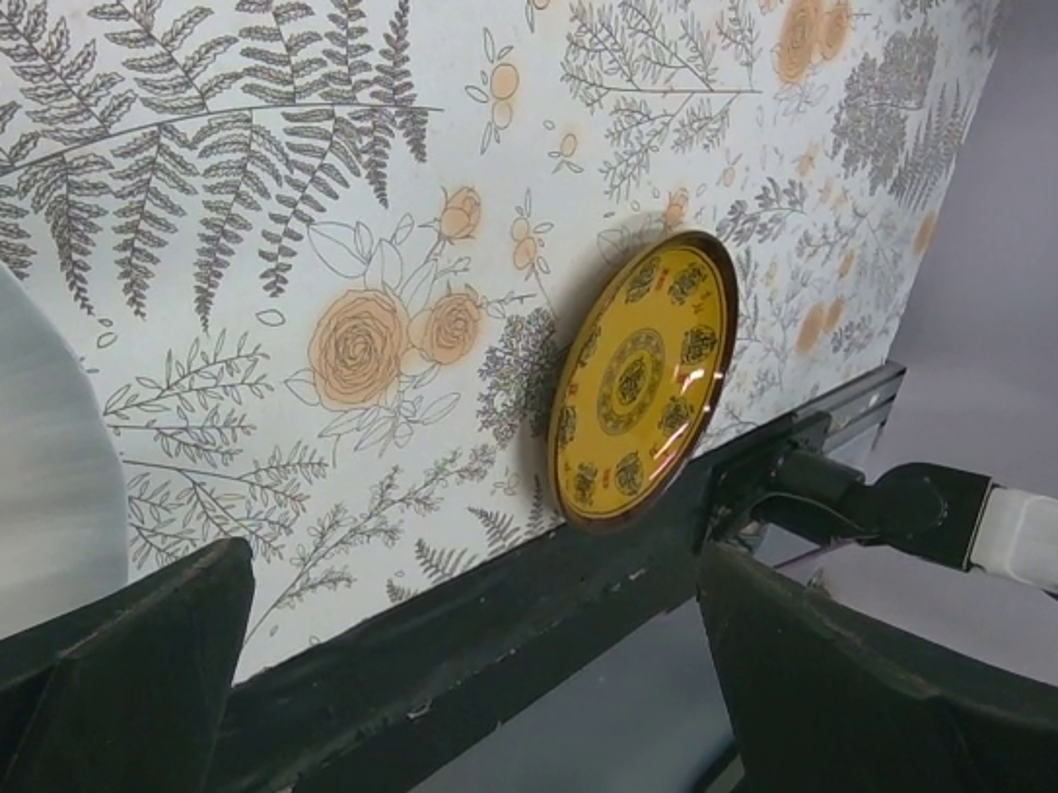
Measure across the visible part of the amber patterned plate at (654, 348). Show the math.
Physical size ≈ 14.6 cm
Edge pixels: (584, 525), (700, 234)
Size in pixels = √((700 - 584)² + (525 - 234)²) = 313 px
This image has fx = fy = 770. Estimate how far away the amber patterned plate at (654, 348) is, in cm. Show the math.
Depth = focal length · physical size / size in pixels = 770 · 14.6 / 313 = 35.9 cm
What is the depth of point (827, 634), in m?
0.094
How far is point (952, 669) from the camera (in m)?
0.082
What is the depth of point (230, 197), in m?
0.194
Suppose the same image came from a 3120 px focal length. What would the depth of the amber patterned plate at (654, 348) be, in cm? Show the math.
Depth = focal length · physical size / size in pixels = 3120 · 14.6 / 313 = 145.5 cm
